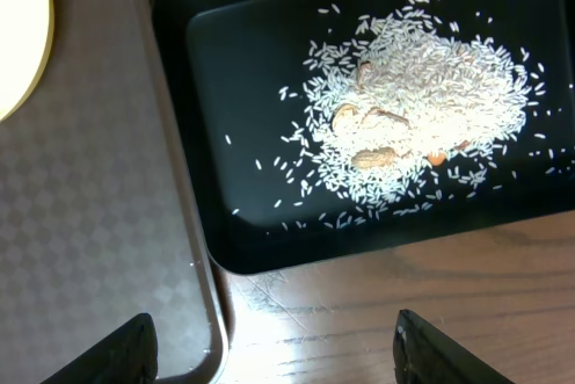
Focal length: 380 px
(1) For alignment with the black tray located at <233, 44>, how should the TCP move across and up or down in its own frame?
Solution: 2.5 cm to the left, 6.6 cm up.
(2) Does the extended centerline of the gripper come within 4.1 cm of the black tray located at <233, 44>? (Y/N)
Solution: N.
